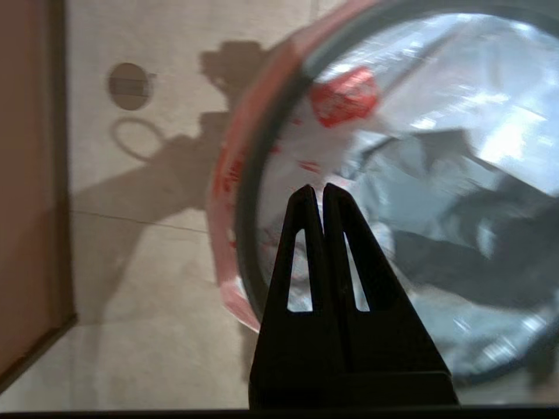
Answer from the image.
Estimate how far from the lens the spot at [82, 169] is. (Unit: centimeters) It's about 54.5cm away.
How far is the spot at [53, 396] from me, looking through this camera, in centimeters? Somewhere near 65.4cm.
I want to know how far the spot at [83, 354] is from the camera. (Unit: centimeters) 62.7cm or so.
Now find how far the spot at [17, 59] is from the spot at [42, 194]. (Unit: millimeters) It comes to 171mm.
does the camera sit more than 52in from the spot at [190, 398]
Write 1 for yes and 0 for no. 0
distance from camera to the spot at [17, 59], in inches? The depth is 16.9in.
